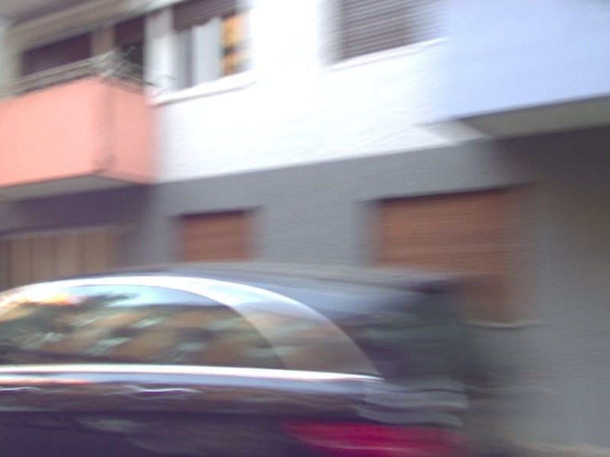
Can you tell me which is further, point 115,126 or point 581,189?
point 115,126

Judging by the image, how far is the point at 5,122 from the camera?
9.58 m

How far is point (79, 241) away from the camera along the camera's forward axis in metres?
11.0

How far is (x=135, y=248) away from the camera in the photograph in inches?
393

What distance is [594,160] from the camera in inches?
299

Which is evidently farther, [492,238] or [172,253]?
[172,253]

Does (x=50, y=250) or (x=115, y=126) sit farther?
(x=50, y=250)

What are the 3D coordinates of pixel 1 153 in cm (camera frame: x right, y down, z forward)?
(-393, -99, 958)

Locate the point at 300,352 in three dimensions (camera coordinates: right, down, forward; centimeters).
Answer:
(-3, 52, 339)

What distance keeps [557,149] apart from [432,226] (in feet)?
4.25

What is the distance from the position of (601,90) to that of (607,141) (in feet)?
4.02

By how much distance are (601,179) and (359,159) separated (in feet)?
7.36

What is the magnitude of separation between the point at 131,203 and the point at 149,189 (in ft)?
1.35

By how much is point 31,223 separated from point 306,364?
8759mm

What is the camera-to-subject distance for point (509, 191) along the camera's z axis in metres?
7.96

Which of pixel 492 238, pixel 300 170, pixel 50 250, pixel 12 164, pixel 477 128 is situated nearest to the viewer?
pixel 477 128

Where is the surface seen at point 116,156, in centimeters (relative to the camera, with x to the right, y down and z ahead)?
(-226, -87, 912)

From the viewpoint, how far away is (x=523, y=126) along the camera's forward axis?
7.48m

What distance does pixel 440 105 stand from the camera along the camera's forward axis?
6917 millimetres

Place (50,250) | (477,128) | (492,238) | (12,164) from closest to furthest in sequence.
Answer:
(477,128) → (492,238) → (12,164) → (50,250)

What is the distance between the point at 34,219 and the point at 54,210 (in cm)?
46

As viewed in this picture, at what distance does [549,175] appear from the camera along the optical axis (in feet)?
25.5

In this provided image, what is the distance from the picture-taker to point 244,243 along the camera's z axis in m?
9.33
